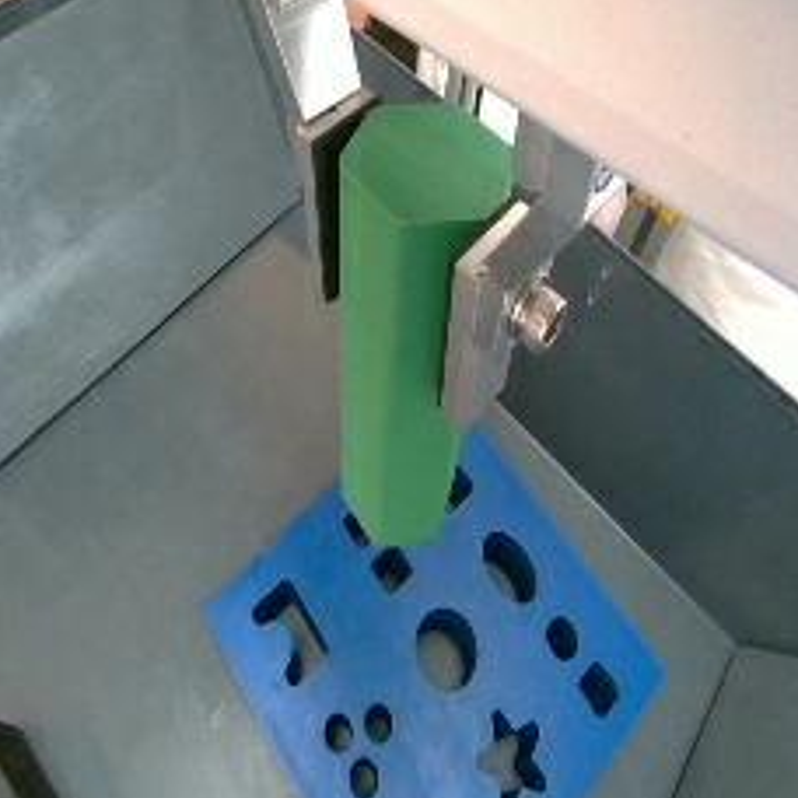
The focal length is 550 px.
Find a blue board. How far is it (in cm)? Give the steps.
Location: (526, 684)
Endpoints: (291, 787), (582, 569)
Size in pixels = √((582 - 291)² + (787 - 569)²) = 364 px
Physical size ≈ 23.0 cm
Depth = focal length · physical size / size in pixels = 550 · 23.0 / 364 = 34.8 cm
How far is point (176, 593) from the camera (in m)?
0.428
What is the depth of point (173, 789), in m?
0.378
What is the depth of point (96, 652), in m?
0.409
